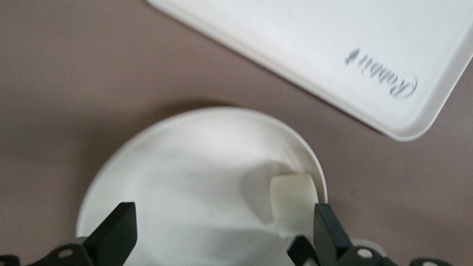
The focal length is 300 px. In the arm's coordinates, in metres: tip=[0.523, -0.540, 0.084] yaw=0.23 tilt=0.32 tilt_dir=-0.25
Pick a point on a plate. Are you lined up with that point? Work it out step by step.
Plate: pixel (195, 189)
Where the gripper would land: (201, 162)
Error right in the picture ≈ -0.006 m
Error up in the picture ≈ -0.024 m
Picture right, in the arm's axes = (cos(yaw), sin(yaw)) = (cos(0.23), sin(0.23)) = (0.974, 0.228)
Picture up, in the arm's axes = (-sin(yaw), cos(yaw)) = (-0.228, 0.974)
Move = error right · picture right + error up · picture up = -0.006 · (0.974, 0.228) + (-0.024) · (-0.228, 0.974) = (0.000, -0.025) m
Goal = tip + move = (0.523, -0.540) + (0.000, -0.025) = (0.523, -0.565) m
Distance to move = √(0.000² + (-0.025)²) = 0.025 m
Lined up (within 0.02 m)? 0.025 ≥ 0.02, so no
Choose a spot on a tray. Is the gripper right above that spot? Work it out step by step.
Tray: pixel (305, 1)
Where the gripper would land: (201, 162)
Error right in the picture ≈ 0.087 m
Error up in the picture ≈ 0.122 m
Picture right, in the arm's axes = (cos(yaw), sin(yaw)) = (cos(0.23), sin(0.23)) = (0.974, 0.228)
Picture up, in the arm's axes = (-sin(yaw), cos(yaw)) = (-0.228, 0.974)
Move = error right · picture right + error up · picture up = 0.087 · (0.974, 0.228) + 0.122 · (-0.228, 0.974) = (0.057, 0.139) m
Goal = tip + move = (0.523, -0.540) + (0.057, 0.139) = (0.580, -0.401) m
Distance to move = √(0.057² + 0.139²) = 0.150 m
Lined up (within 0.02 m)? 0.150 ≥ 0.02, so no
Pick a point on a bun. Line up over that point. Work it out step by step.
Bun: pixel (293, 198)
Where the gripper would land: (201, 162)
Error right in the picture ≈ 0.072 m
Error up in the picture ≈ -0.035 m
Picture right, in the arm's axes = (cos(yaw), sin(yaw)) = (cos(0.23), sin(0.23)) = (0.974, 0.228)
Picture up, in the arm's axes = (-sin(yaw), cos(yaw)) = (-0.228, 0.974)
Move = error right · picture right + error up · picture up = 0.072 · (0.974, 0.228) + (-0.035) · (-0.228, 0.974) = (0.078, -0.018) m
Goal = tip + move = (0.523, -0.540) + (0.078, -0.018) = (0.601, -0.558) m
Distance to move = √(0.078² + (-0.018)²) = 0.080 m
Lined up already (within 0.02 m)? 0.080 ≥ 0.02, so no
